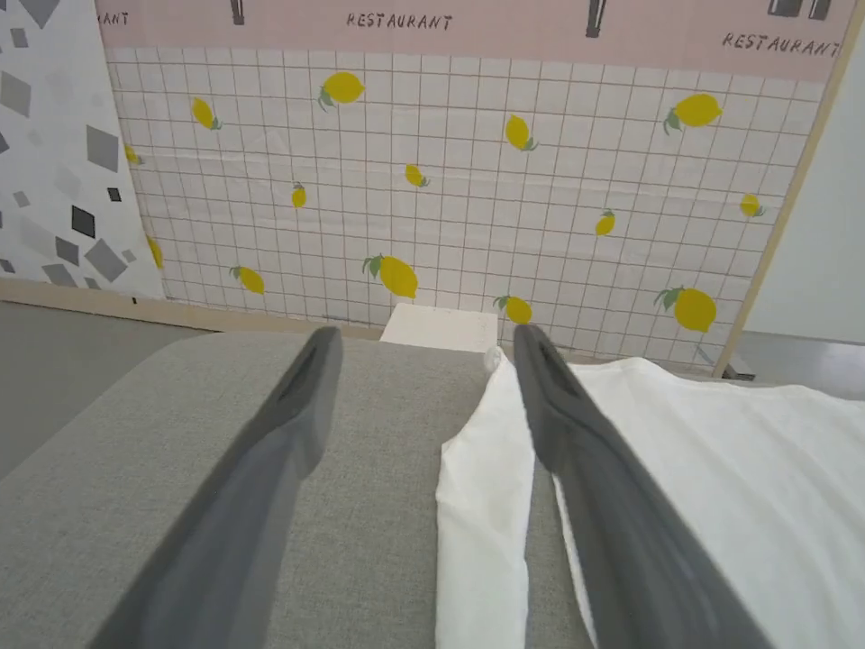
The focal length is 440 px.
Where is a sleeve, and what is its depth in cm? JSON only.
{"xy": [480, 505], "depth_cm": 26.1}
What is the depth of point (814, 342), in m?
1.092
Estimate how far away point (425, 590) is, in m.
0.221
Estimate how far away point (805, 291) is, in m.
0.984
